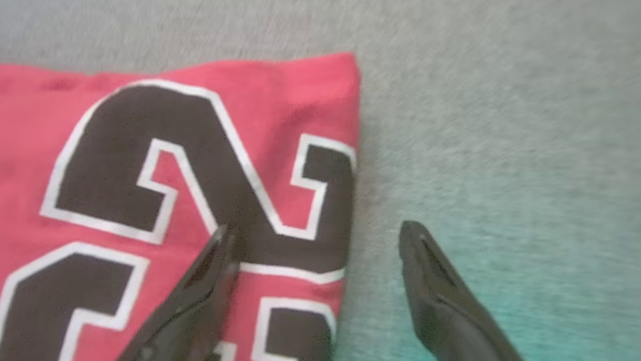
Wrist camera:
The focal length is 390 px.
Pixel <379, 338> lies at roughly 10 centimetres from the camera.
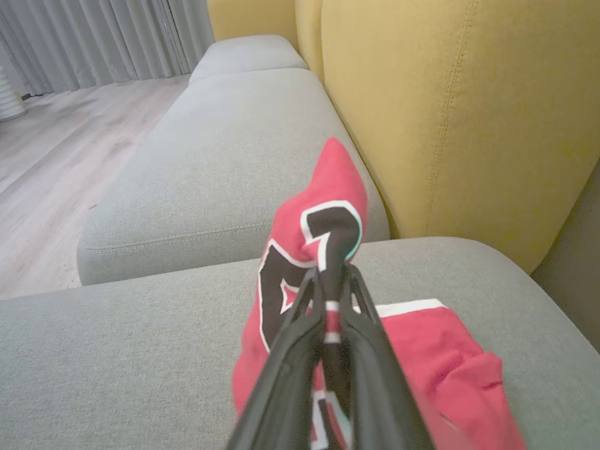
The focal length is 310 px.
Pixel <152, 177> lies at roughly 64 centimetres from the camera.
